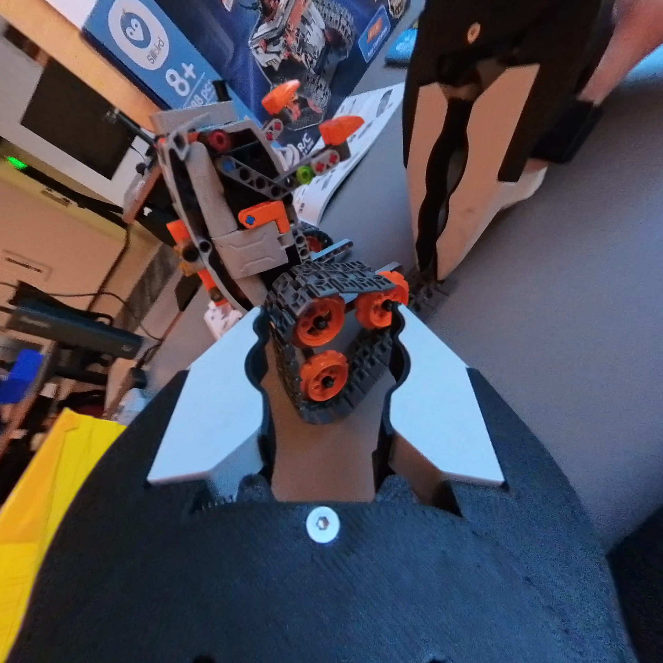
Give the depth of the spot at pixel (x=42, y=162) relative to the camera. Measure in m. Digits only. 4.552
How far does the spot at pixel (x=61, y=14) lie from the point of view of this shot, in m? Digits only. 0.301
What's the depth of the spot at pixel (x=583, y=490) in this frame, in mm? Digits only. 112
